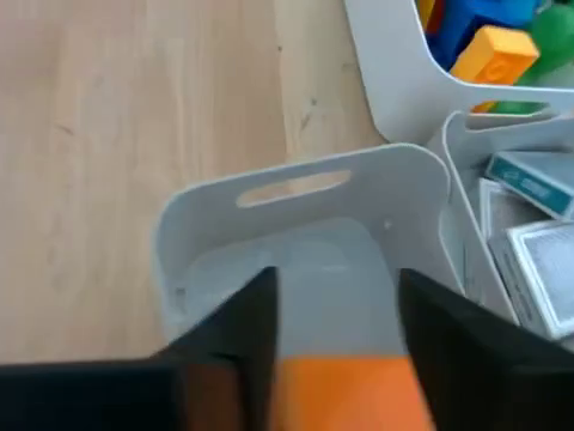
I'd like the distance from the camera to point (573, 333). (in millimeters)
210

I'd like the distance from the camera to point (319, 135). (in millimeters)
264

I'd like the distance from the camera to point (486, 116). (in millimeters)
222

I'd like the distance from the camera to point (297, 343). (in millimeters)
213

